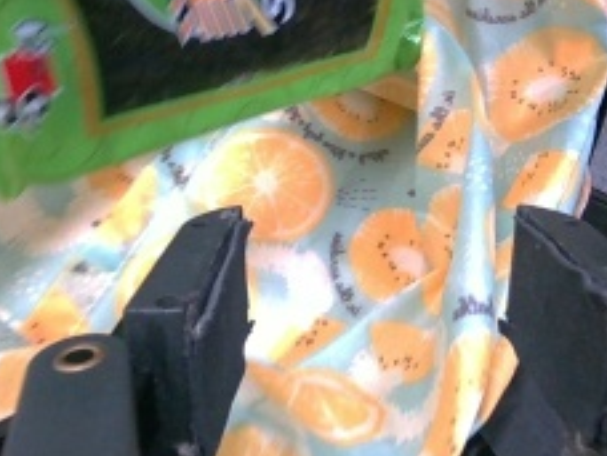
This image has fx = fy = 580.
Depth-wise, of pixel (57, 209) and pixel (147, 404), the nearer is pixel (147, 404).
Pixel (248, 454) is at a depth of 13.1 cm.
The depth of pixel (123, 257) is 22.1 cm.
